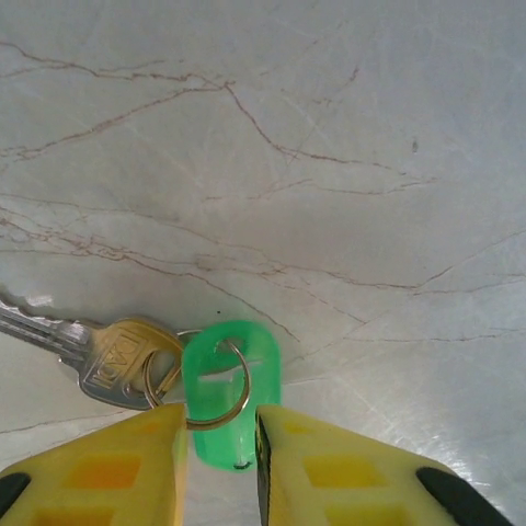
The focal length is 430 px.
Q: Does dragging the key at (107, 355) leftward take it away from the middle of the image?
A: yes
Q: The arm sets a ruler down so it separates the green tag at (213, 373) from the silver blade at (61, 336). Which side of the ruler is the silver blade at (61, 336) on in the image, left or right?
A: left
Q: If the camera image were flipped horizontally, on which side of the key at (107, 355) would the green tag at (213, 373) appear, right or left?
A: left
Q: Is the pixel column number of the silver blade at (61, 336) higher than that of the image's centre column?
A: no
